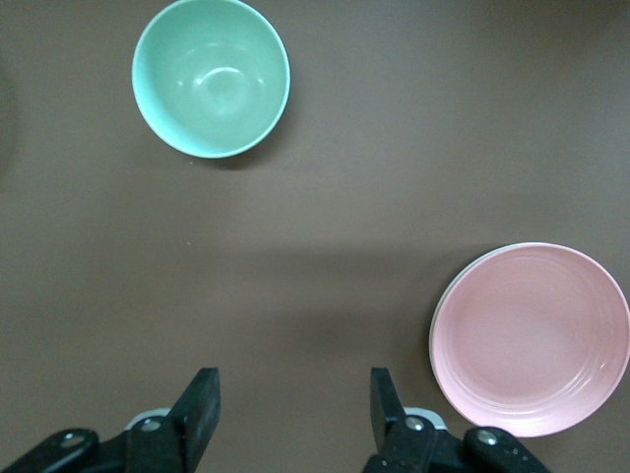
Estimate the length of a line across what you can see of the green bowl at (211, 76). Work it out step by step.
Actual span ≈ 13.6 cm
Opposite edges: (132, 78), (289, 78)
Span in the image = 289 - 132 = 157 px
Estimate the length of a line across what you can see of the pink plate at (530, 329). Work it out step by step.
Actual span ≈ 20.2 cm
Opposite edges: (530, 243), (530, 436)
Span in the image = 436 - 243 = 193 px
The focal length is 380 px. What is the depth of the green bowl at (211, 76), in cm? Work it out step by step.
Distance = focal length · actual span / span in the image = 380 · 13.6 / 157 = 32.9 cm
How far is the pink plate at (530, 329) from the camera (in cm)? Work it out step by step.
Distance = focal length · actual span / span in the image = 380 · 20.2 / 193 = 39.8 cm
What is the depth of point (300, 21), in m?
0.366
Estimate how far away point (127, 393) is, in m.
0.414
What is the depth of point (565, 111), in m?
0.373
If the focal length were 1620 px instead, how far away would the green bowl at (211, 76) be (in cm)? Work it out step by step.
Distance = focal length · actual span / span in the image = 1620 · 13.6 / 157 = 140.3 cm
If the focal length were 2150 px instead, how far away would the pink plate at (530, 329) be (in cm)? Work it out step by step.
Distance = focal length · actual span / span in the image = 2150 · 20.2 / 193 = 225.0 cm
